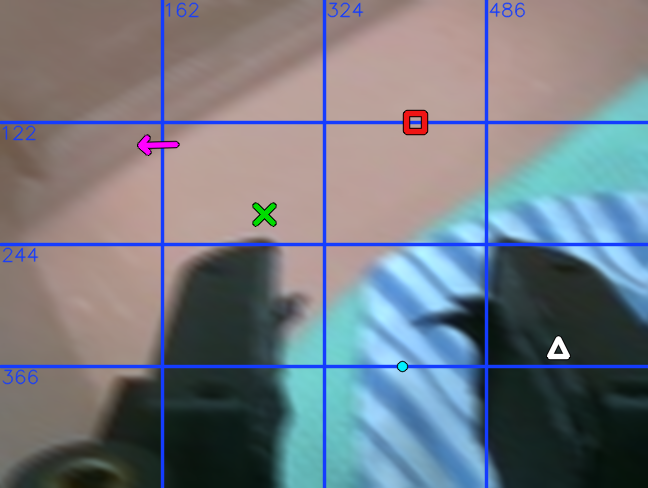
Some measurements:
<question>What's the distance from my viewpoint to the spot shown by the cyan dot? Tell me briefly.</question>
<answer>193 millimetres, roughly.</answer>
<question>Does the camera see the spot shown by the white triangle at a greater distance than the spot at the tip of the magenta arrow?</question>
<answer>no</answer>
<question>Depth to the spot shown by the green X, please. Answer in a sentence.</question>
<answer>The spot shown by the green X sits about 257 millimetres away.</answer>
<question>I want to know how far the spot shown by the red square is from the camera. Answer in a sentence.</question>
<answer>Its depth is about 264 millimetres.</answer>
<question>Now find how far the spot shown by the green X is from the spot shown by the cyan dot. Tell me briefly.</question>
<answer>Best guess: 77 millimetres.</answer>
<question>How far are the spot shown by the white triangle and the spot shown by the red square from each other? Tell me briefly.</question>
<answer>~179 millimetres</answer>
